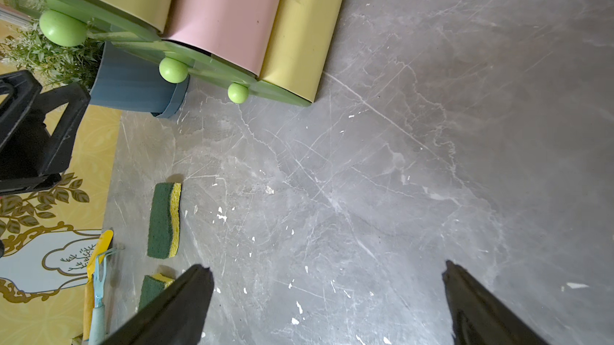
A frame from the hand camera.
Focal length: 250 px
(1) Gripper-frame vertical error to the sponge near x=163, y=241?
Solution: Move the gripper 0.228 metres down.
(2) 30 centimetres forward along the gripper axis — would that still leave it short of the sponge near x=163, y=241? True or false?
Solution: False.
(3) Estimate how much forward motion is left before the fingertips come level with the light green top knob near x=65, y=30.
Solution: Something like 0.114 metres.
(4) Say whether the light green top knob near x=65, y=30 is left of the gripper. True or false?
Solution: True.
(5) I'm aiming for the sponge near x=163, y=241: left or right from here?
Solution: Left, I think.
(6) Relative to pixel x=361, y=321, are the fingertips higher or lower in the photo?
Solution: The fingertips are higher in the photo.
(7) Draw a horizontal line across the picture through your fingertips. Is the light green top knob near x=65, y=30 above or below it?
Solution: The light green top knob near x=65, y=30 appears above the fingertips in the picture.
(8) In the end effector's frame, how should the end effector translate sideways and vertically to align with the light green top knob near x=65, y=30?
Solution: Move 0.173 metres left and 0.074 metres up.
